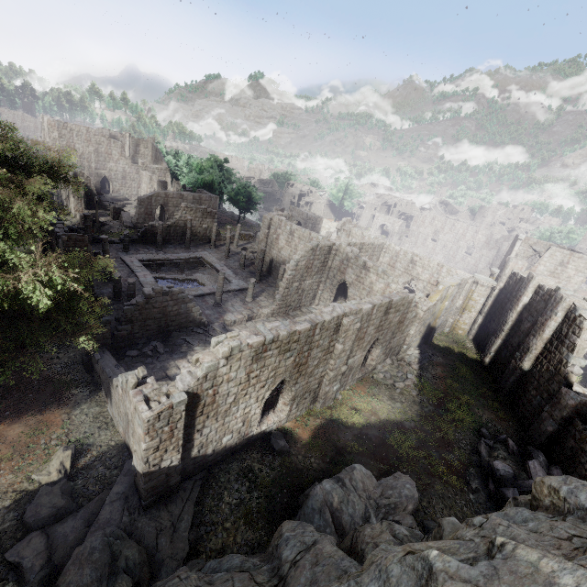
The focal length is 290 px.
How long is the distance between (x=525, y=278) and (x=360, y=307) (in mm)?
17882

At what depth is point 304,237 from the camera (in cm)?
3061

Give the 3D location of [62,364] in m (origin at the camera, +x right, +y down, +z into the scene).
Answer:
(-13.84, 4.26, 17.61)

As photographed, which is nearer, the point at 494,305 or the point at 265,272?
the point at 494,305

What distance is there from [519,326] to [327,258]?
1638 centimetres

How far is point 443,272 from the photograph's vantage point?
30094 millimetres

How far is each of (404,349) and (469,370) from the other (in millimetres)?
5426

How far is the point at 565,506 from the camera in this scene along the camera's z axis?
6.26m

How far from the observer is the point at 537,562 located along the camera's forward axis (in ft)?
14.8

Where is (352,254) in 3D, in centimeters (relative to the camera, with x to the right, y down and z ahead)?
(534, -352, 2650)

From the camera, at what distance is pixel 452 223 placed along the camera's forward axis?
214 ft

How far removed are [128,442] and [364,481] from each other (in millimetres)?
10235

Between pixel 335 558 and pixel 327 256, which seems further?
pixel 327 256

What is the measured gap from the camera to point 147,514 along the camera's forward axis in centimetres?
1076

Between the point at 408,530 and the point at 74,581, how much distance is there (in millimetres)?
9950

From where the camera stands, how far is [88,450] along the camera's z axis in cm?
1305

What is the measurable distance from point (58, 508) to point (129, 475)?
230 cm

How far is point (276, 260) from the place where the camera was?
1350 inches

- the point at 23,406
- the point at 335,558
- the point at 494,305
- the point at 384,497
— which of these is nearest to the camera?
the point at 335,558

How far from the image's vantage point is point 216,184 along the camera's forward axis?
6038 cm

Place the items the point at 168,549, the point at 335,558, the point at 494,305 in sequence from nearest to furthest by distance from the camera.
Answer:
the point at 335,558 → the point at 168,549 → the point at 494,305

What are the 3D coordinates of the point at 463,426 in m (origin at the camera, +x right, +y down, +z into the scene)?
(10.54, 8.27, 18.19)

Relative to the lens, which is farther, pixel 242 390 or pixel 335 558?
pixel 242 390
